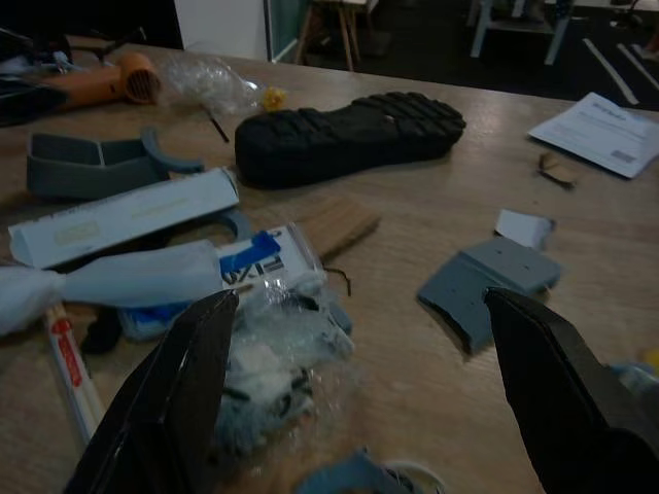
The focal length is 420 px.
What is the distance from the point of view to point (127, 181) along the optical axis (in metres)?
0.311

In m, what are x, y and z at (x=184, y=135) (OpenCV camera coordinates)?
(-0.132, -0.095, 0.370)

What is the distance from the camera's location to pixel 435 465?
0.165 meters

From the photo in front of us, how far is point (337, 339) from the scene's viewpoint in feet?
0.646

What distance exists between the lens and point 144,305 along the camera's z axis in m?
0.209

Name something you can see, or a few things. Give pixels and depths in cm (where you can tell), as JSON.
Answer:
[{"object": "blue-and-white packet", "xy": [243, 270], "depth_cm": 22.7}, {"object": "crumpled clear wrapper", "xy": [272, 356]}, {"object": "white box", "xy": [123, 217], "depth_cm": 25.5}, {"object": "black sole", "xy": [346, 129], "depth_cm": 31.7}]

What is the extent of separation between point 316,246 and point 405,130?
13.7cm

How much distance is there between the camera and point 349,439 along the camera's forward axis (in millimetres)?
174

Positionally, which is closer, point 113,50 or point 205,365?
point 205,365

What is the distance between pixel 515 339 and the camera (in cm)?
9.1

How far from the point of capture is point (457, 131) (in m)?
0.341

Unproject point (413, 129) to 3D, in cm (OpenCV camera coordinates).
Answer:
(6.5, -9.0, 33.1)

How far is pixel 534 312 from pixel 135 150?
12.86 inches

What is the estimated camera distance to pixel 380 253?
0.848 ft

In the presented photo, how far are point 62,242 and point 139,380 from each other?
8.24 inches

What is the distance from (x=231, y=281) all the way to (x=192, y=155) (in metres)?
0.170

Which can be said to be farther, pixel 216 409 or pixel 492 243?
pixel 492 243

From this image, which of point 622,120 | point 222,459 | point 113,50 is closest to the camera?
point 222,459
